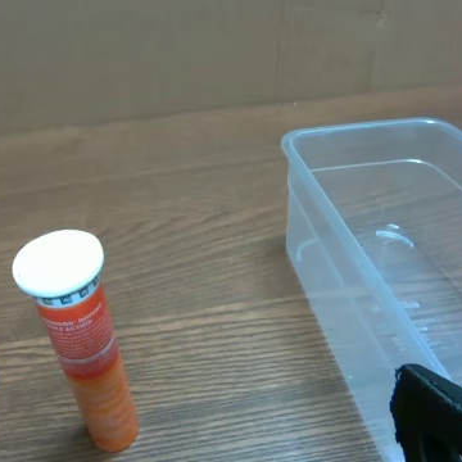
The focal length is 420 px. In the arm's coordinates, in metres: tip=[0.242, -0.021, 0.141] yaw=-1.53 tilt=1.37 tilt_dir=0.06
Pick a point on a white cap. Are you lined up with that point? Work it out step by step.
White cap: at (59, 263)
Spot straight below the gripper: below the image
Gap right in the image ≈ -0.051 m
Gap up in the image ≈ 0.060 m
Image right, in the arm's axes = (cos(yaw), sin(yaw)) = (cos(-1.53), sin(-1.53)) = (0.041, -0.999)
Image up, in the arm's axes = (-sin(yaw), cos(yaw)) = (0.999, 0.041)
Move = gap right × image right + gap up × image up = -0.051 × (0.041, -0.999) + 0.060 × (0.999, 0.041) = (0.058, 0.053) m
New position = tip + move = (0.242, -0.021) + (0.058, 0.053) = (0.300, 0.032) m
Distance to move = √(0.058² + 0.053²) = 0.079 m
Lined up (within 0.02 m)? 0.079 ≥ 0.02, so no
